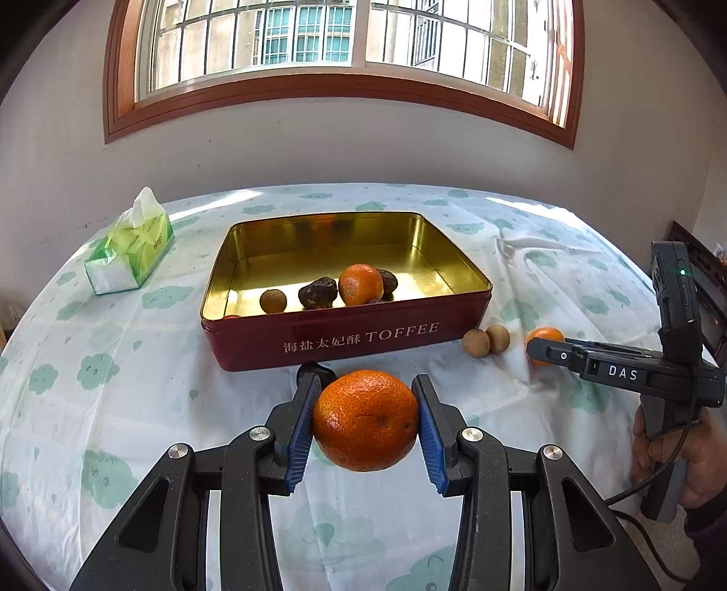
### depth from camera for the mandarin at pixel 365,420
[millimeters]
90

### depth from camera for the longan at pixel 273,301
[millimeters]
239

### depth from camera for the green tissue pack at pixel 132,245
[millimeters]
255

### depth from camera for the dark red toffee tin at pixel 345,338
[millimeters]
203

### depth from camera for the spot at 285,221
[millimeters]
311

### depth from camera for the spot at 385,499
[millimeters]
135

